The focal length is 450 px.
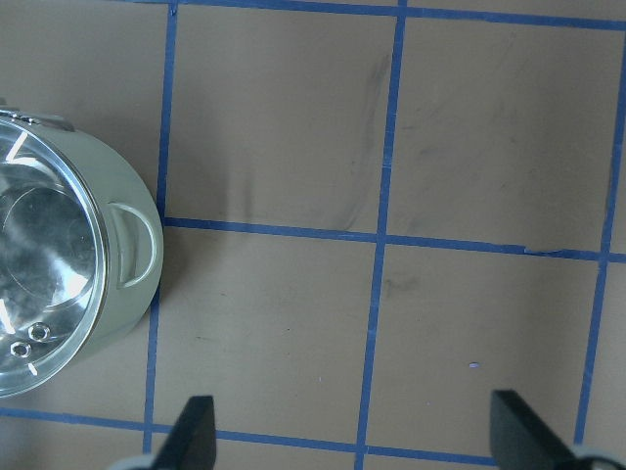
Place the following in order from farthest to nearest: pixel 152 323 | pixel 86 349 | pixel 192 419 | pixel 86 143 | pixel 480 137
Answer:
pixel 152 323 > pixel 480 137 > pixel 86 143 > pixel 86 349 > pixel 192 419

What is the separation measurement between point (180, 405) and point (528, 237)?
430 mm

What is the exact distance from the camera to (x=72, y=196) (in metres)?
0.456

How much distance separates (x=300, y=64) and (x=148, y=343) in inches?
13.88

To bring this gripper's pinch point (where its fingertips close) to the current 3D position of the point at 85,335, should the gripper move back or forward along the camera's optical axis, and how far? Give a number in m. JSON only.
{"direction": "forward", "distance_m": 0.213}

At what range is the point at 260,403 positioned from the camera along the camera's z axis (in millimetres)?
512

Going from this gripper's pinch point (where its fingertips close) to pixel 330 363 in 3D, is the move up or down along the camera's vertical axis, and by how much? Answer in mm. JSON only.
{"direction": "down", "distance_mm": 87}

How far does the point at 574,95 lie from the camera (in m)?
0.471

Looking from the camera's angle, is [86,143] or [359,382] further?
[359,382]

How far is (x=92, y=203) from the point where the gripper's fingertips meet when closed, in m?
0.293

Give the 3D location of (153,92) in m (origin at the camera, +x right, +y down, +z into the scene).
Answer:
(-0.180, -0.152, 0.491)

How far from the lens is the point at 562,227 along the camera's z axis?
1.581 feet

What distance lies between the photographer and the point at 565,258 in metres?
0.484

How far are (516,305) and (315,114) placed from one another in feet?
0.984

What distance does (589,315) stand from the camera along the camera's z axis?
48.7cm

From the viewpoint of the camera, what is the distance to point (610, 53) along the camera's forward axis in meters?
0.466

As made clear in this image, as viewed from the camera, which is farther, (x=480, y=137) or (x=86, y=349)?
(x=480, y=137)

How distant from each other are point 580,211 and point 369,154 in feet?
0.763

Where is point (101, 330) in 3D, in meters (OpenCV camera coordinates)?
(-0.187, 0.085, 0.388)

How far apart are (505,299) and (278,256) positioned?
0.251 meters

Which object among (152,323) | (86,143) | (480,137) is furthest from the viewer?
(152,323)

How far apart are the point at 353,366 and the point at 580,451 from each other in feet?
0.882

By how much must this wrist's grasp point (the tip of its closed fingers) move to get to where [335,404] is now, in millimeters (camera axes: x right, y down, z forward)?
(7, 134, 348)

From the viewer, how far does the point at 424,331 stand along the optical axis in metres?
0.497

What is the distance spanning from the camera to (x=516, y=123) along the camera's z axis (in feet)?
1.562

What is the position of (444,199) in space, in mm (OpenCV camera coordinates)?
(135, -35, 485)
